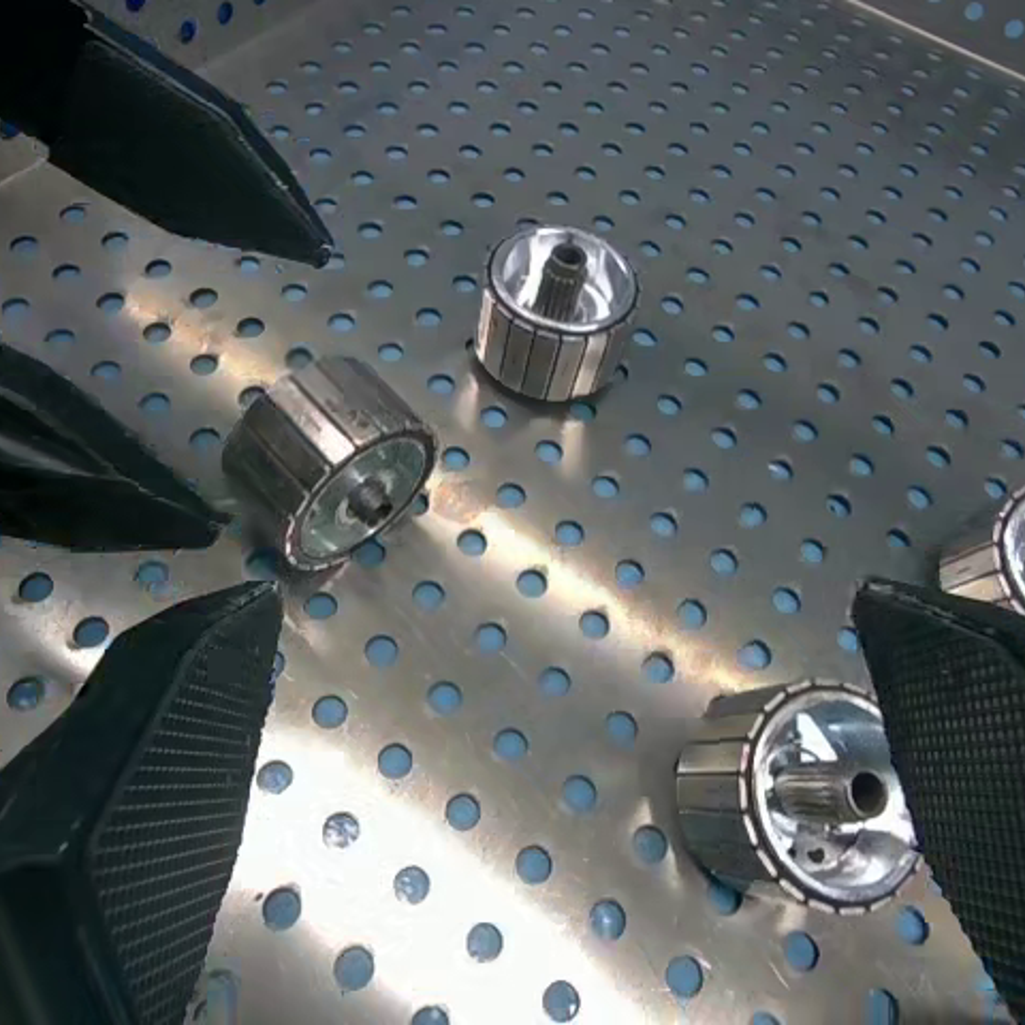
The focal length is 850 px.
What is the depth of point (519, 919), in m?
0.147
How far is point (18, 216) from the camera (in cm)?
21.0
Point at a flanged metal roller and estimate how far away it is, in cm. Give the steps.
Position in the image: (558, 304)
Edge pixels: (486, 296), (627, 331)
Apparent size = sqrt((627 - 486)^2 + (331 - 296)^2) = 145 px
True size ≈ 3.3 cm
Distance = focal length * true size / apparent size = 850 * 3.3 / 145 = 19.3 cm
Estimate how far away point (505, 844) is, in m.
0.154
